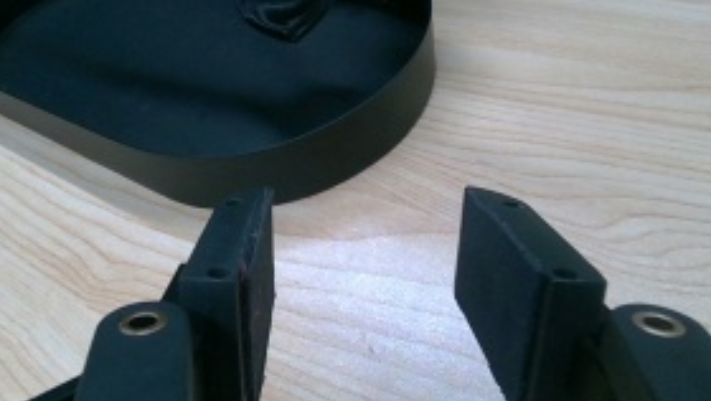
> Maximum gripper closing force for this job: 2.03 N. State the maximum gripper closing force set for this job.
The maximum gripper closing force is 2.03 N.
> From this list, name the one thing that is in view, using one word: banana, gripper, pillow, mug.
Gripper
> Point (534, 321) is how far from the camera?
about 7.6 cm
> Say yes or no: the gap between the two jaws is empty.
Yes, it's empty.
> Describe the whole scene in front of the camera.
Two dark gripper jaws reach in from the bottom of the view over a surface with a light wood grain. Beyond them, at the upper left, is a dark, shallow container with a raised rim and rounded corners. A dark, shiny item is partly visible inside it at the top edge of the photo.
